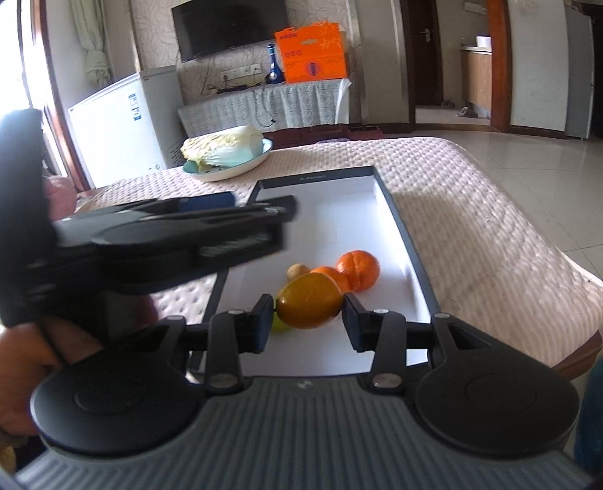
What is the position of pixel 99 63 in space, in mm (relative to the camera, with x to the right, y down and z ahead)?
(-1924, -1559, 1703)

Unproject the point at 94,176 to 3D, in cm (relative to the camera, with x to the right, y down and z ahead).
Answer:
(-180.2, -46.4, 183.8)

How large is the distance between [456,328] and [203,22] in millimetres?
2425

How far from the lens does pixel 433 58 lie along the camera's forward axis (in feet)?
8.656

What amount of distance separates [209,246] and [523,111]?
2890 millimetres

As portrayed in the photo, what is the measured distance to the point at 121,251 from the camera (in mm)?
83

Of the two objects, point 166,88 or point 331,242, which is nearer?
point 331,242

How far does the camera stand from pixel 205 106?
5.702 ft

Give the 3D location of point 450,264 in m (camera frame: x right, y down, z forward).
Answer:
(0.148, 0.034, 0.259)

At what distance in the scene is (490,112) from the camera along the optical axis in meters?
2.093

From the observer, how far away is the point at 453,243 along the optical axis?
284 mm

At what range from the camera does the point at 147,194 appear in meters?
0.553

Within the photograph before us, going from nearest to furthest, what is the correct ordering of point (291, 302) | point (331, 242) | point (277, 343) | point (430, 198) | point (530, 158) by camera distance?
point (291, 302)
point (277, 343)
point (331, 242)
point (430, 198)
point (530, 158)

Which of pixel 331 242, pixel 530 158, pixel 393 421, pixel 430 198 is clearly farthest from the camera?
pixel 530 158

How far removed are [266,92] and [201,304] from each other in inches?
67.10

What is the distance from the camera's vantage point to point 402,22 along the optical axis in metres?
1.560

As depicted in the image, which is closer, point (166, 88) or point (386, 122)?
point (166, 88)

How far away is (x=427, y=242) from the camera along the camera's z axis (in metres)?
0.296

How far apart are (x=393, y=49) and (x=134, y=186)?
1.998 meters

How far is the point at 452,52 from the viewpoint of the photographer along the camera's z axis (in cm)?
254.1

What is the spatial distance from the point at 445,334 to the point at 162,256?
0.098m

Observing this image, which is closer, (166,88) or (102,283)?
(102,283)

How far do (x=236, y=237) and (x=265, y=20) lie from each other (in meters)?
2.190
